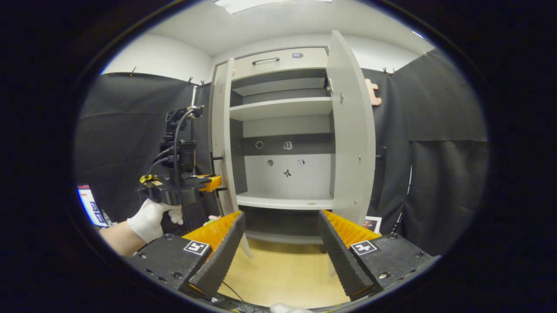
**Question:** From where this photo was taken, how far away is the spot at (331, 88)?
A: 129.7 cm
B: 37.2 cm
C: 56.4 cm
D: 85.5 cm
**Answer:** B

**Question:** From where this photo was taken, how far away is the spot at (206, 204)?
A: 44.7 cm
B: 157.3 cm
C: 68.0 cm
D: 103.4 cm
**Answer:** D

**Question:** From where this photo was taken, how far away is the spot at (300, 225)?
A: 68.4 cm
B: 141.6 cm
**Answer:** A

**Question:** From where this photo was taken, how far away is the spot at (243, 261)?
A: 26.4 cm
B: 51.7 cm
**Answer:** B

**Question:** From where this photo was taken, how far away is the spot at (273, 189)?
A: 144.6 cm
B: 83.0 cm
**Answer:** B

